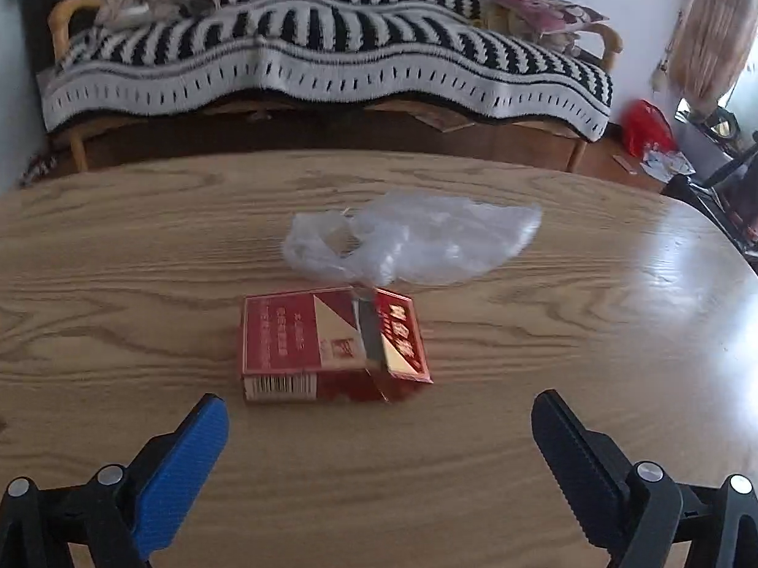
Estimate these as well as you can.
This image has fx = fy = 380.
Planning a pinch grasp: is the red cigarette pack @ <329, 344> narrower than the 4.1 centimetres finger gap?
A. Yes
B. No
B
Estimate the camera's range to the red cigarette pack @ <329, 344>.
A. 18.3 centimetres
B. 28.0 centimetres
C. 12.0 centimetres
A
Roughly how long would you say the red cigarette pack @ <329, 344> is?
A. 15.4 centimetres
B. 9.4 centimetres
B
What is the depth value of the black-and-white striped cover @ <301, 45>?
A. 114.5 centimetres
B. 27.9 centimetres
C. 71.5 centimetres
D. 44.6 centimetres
C
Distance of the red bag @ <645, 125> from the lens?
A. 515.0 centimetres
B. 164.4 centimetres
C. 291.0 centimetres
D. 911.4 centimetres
B
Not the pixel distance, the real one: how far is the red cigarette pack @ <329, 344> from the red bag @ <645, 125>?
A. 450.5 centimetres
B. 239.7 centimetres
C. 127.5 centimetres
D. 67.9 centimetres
B
